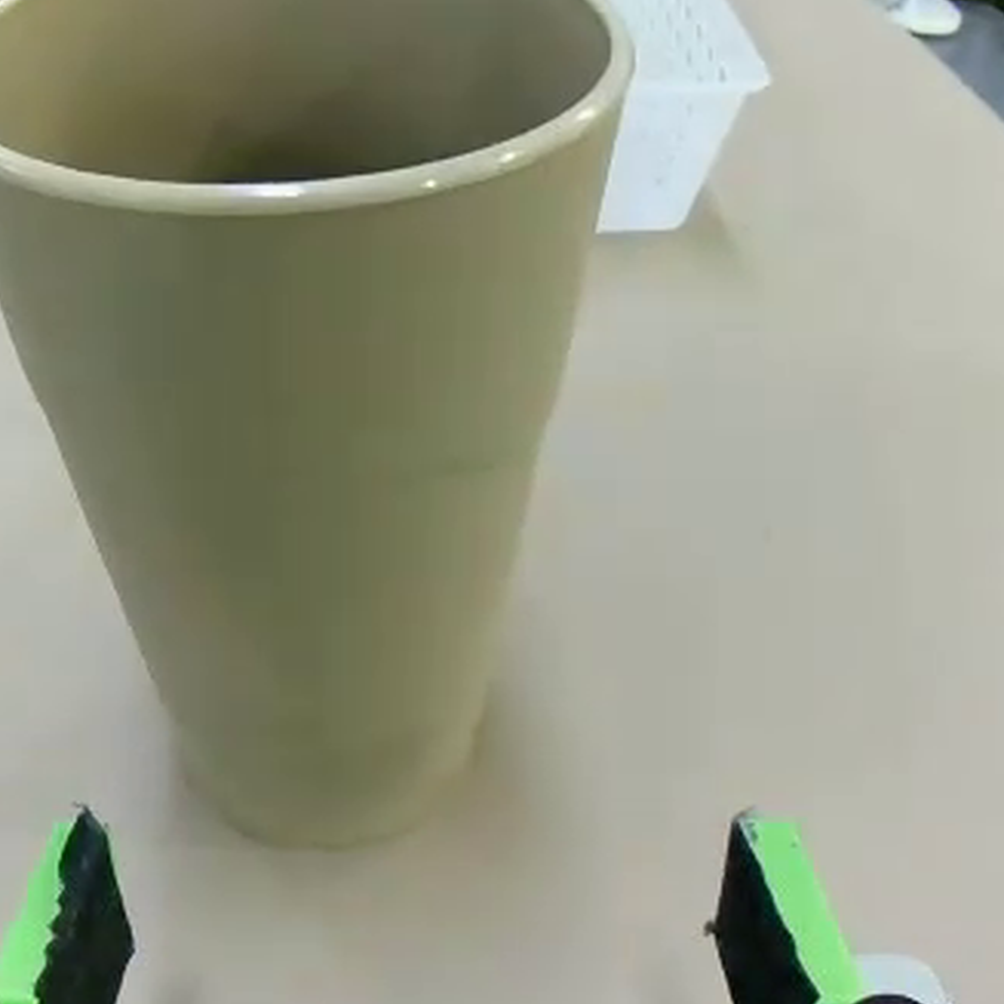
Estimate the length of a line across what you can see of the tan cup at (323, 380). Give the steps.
Actual size ≈ 7.1 cm
Edges: (5, 307), (541, 430)
Size in the image = √((541 − 5)² + (430 − 307)²) = 550 px
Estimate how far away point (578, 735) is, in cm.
24.5
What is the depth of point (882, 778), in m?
0.237
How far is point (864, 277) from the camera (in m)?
0.367
